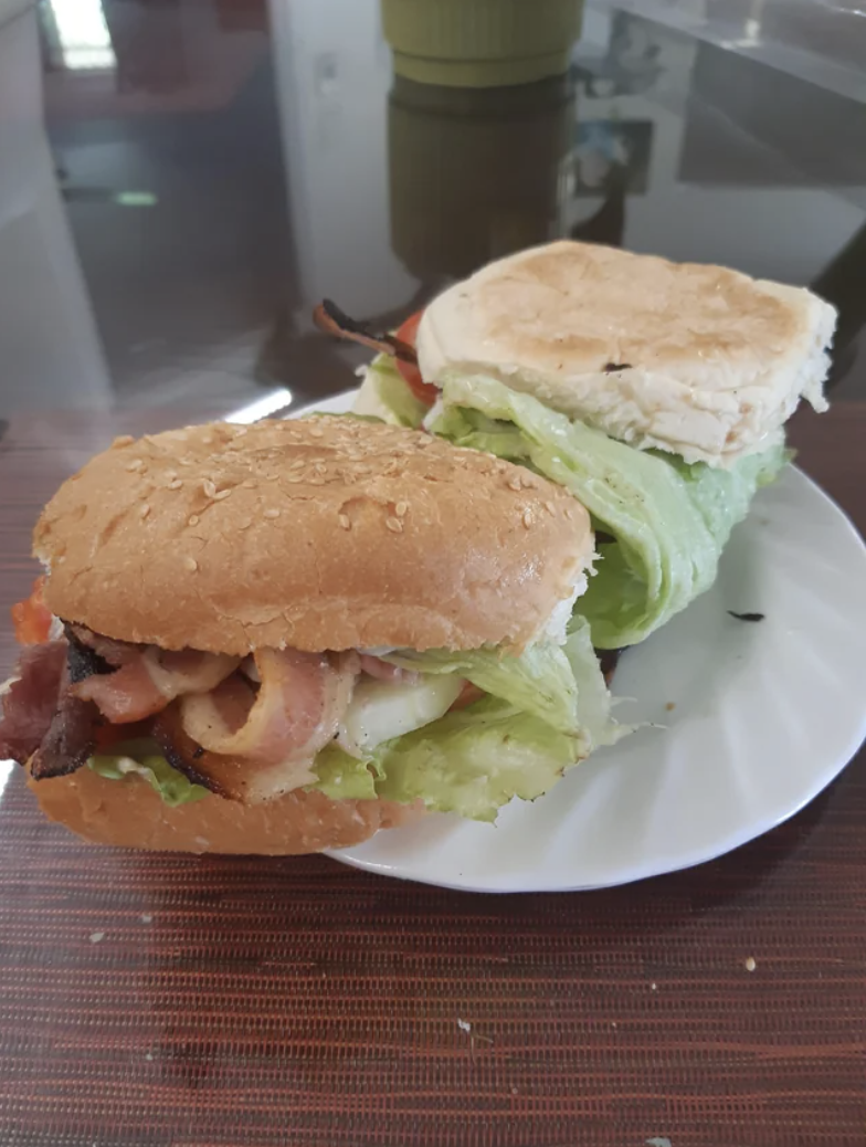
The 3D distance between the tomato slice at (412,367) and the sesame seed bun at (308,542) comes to 122 millimetres.
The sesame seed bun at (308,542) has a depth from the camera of 218 millimetres.
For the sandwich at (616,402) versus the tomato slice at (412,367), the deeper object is the tomato slice.
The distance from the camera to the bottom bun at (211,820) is 243 millimetres.
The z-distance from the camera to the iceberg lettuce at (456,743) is 242 millimetres.
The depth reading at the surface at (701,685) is 280 millimetres.
